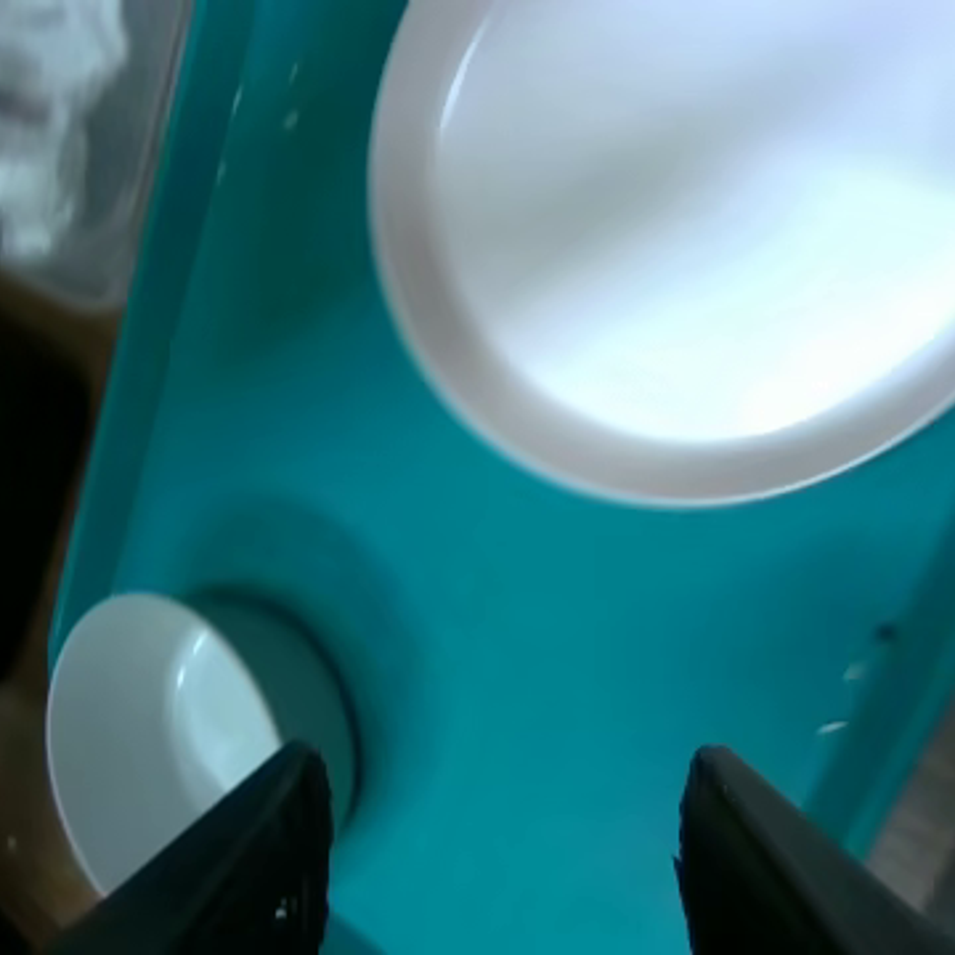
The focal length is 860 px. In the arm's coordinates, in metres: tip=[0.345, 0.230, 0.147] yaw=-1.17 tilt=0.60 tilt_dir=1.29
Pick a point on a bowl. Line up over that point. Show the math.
Bowl: at (187, 685)
Where the gripper would land: (770, 575)
Error right in the picture ~ -0.218 m
Error up in the picture ~ -0.064 m
Picture right, in the arm's axes = (cos(yaw), sin(yaw)) = (cos(-1.17), sin(-1.17)) = (0.390, -0.921)
Picture up, in the arm's axes = (-sin(yaw), cos(yaw)) = (0.921, 0.390)
Move = error right * picture right + error up * picture up = -0.218 * (0.390, -0.921) + (-0.064) * (0.921, 0.390) = (-0.144, 0.176) m
New position = tip + move = (0.345, 0.230) + (-0.144, 0.176) = (0.201, 0.406) m
Length of the move = sqrt((-0.144)**2 + 0.176**2) = 0.227 m
Lined up before moving (within 0.02 m)? 0.227 >= 0.02, so no
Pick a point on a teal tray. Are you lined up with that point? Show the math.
Teal tray: at (571, 635)
Where the gripper would land: (770, 575)
Error right in the picture ~ -0.058 m
Error up in the picture ~ -0.023 m
Picture right, in the arm's axes = (cos(yaw), sin(yaw)) = (cos(-1.17), sin(-1.17)) = (0.390, -0.921)
Picture up, in the arm's axes = (-sin(yaw), cos(yaw)) = (0.921, 0.390)
Move = error right * picture right + error up * picture up = -0.058 * (0.390, -0.921) + (-0.023) * (0.921, 0.390) = (-0.044, 0.044) m
New position = tip + move = (0.345, 0.230) + (-0.044, 0.044) = (0.301, 0.274) m
Length of the move = sqrt((-0.044)**2 + 0.044**2) = 0.062 m
Lined up (within 0.02 m)? 0.062 >= 0.02, so no
